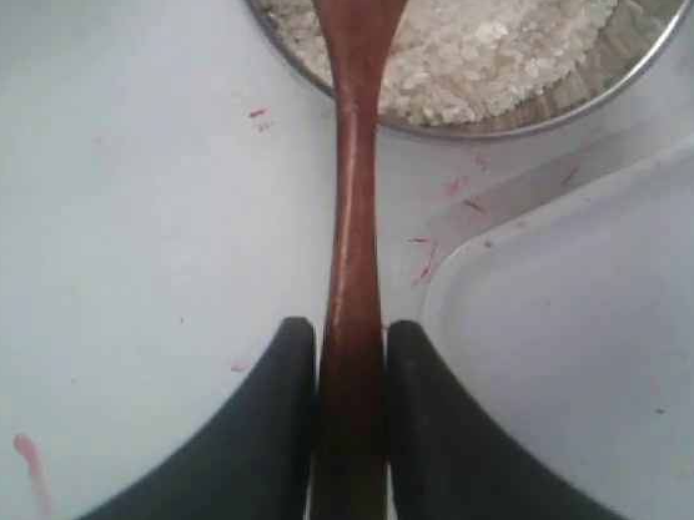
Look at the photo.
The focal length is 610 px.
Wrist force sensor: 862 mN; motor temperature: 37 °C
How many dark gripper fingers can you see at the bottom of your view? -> Two fingers
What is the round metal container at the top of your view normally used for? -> It is normally used to hold food or ingredients.
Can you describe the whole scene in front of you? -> My two dark gripper fingers are on either side of a long reddish-brown utensil that reaches up over a round metal container of pale grains. To the right is a white, flat item with a rounded corner. The white surface underneath has scattered red marks on it.
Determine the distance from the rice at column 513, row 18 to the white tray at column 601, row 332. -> 12.3 centimeters
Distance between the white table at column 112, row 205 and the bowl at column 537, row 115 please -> 14.7 centimeters
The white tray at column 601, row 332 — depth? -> 23.9 centimeters
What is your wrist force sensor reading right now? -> My wrist force sensor reads 862 mN.
